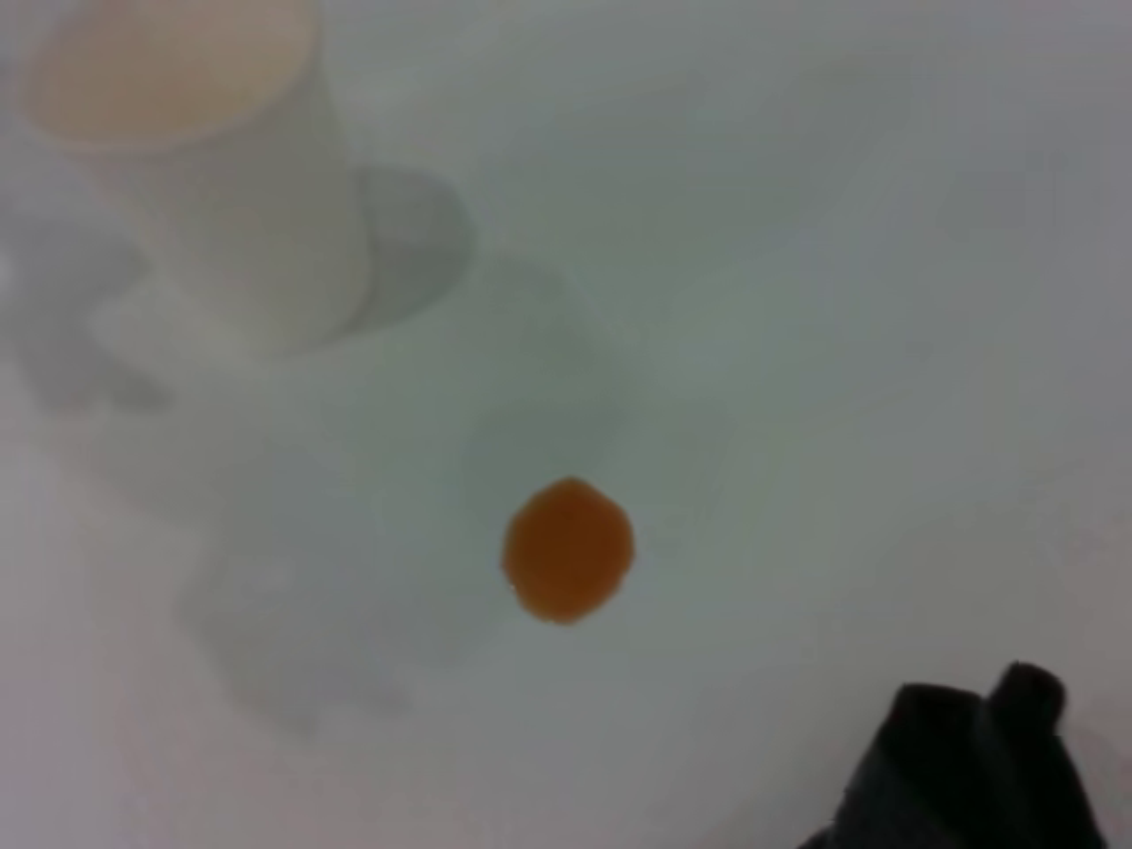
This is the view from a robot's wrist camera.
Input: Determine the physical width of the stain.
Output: 3 centimeters
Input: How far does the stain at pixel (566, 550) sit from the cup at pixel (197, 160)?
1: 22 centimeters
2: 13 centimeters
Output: 2
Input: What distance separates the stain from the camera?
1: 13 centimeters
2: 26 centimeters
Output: 2
